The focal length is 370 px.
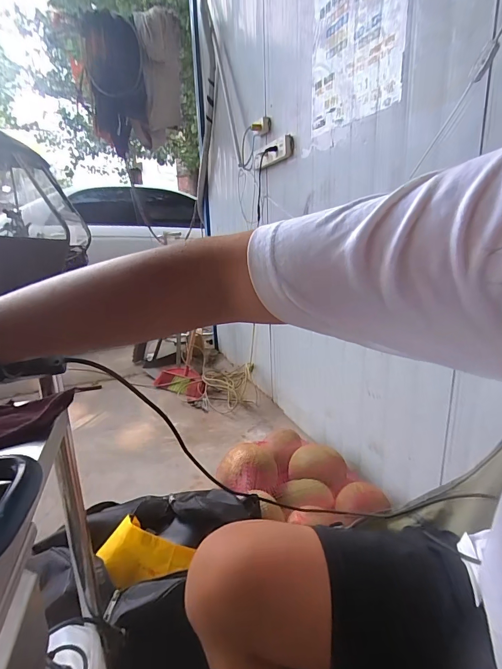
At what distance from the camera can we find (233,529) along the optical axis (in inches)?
16.41

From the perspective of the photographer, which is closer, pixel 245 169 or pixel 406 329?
pixel 406 329

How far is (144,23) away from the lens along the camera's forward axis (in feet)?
6.863

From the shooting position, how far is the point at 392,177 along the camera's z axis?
37.69 inches

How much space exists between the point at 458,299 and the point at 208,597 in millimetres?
370

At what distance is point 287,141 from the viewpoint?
4.319 feet

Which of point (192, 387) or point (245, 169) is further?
point (192, 387)

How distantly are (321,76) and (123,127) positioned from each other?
1.739 meters

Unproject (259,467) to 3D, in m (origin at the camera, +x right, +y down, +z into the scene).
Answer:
(0.024, 0.384, 1.051)

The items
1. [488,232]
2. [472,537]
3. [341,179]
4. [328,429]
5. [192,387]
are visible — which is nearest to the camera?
[488,232]

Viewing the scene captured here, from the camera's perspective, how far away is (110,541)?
782 millimetres

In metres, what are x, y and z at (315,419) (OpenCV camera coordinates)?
(0.250, 0.328, 1.412)

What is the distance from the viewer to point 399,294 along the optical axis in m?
0.228

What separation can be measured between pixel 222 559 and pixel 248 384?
5.430ft

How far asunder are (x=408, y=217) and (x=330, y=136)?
3.611 feet

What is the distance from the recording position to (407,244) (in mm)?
215

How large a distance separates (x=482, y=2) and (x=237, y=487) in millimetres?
1182

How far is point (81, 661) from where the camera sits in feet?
1.524

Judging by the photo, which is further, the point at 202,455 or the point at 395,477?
the point at 202,455

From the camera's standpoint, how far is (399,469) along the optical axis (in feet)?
3.319

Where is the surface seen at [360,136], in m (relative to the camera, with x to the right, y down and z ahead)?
(0.300, -0.544, 1.003)

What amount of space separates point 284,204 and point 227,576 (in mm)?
1313

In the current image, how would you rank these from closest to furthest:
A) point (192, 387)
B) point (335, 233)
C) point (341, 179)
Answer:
point (335, 233) → point (341, 179) → point (192, 387)
